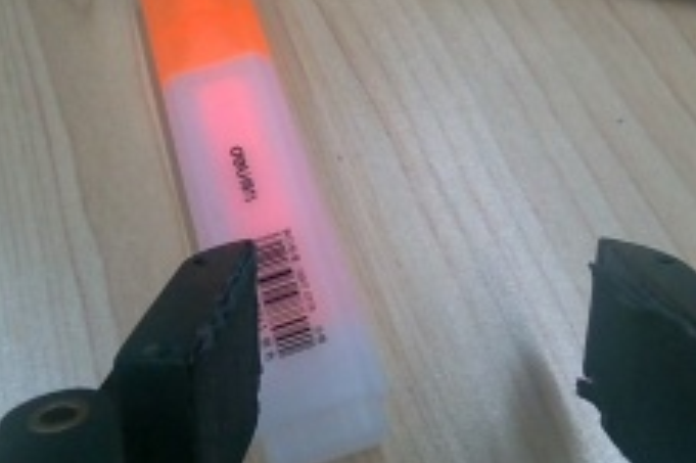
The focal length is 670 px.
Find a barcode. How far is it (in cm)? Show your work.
Pixel: (280, 274)
Edges: (271, 233), (293, 354)
Span in pixels = sqrt((293 - 271)^2 + (354 - 233)^2) = 123 px
True span ≈ 2.3 cm
Distance = focal length * true span / span in pixels = 670 * 2.3 / 123 = 12.5 cm
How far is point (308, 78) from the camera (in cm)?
15.5
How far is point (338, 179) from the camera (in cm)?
14.3
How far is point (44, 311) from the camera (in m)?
0.13
